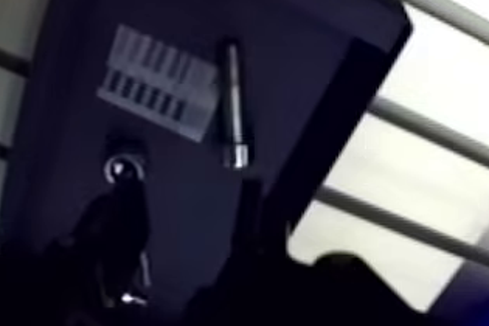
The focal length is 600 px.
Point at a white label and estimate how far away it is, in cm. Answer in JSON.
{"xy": [160, 81], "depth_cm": 24.2}
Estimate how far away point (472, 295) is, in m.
0.301
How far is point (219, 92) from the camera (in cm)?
24.3
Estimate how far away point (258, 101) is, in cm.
24.5
